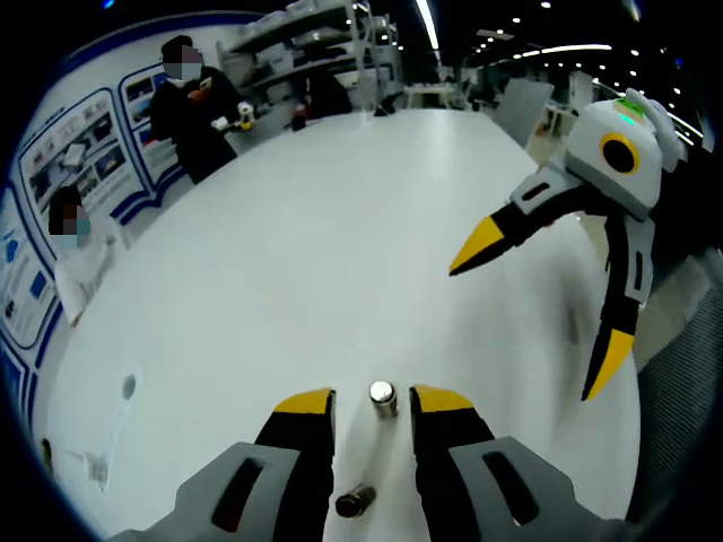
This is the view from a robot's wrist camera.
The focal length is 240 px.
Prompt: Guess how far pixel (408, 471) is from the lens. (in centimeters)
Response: 12.4cm.

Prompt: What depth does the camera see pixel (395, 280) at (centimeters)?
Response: 25.0cm.

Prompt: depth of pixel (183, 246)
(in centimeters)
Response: 39.6cm.

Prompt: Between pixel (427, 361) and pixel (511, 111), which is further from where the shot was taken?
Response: Pixel (511, 111).

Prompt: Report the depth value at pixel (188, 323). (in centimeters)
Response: 24.7cm.

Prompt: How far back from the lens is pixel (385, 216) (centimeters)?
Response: 33.7cm.

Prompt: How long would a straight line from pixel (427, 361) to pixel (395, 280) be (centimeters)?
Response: 9.6cm.

